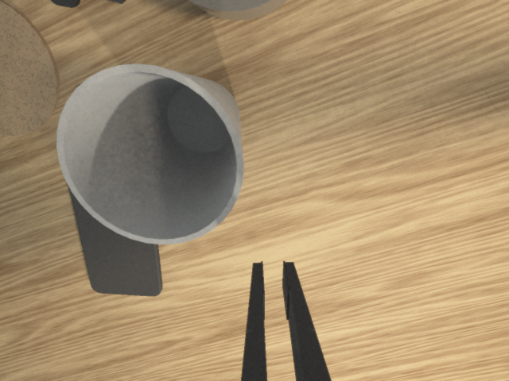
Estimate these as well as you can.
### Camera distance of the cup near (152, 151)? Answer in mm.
The cup near (152, 151) has a depth from the camera of 213 mm.

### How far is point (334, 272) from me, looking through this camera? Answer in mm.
From the viewpoint of this photo, point (334, 272) is 294 mm away.

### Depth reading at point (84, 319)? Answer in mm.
From where the picture was taken, point (84, 319) is about 336 mm away.

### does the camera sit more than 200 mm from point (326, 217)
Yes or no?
yes

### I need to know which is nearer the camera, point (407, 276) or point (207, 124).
Of point (207, 124) and point (407, 276), the one nearer the lens is point (207, 124).

